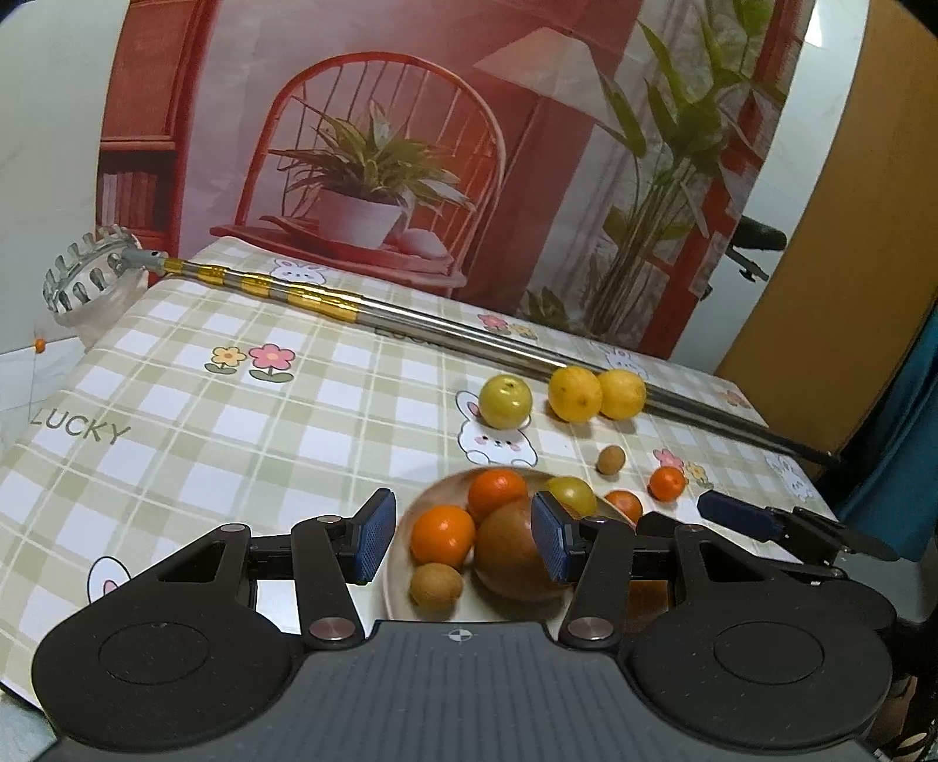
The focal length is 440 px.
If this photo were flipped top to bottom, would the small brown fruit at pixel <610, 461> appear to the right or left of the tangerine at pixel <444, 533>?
right
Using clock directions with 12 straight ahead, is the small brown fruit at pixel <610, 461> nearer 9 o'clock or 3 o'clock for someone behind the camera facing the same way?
3 o'clock
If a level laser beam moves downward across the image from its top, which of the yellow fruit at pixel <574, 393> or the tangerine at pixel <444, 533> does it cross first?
the yellow fruit
